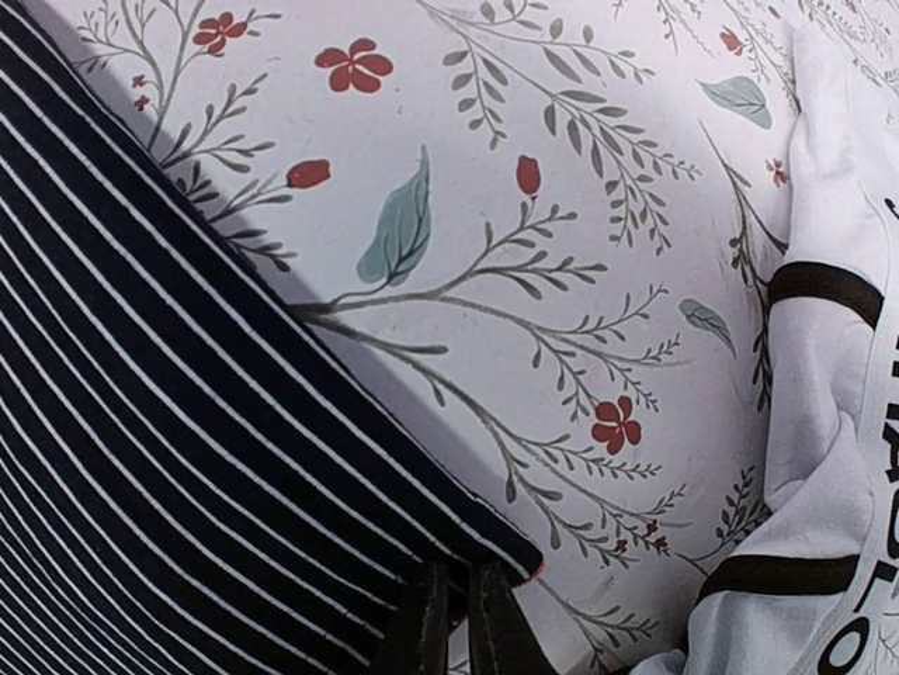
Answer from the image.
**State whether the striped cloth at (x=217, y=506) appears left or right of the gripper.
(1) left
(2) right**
(1)

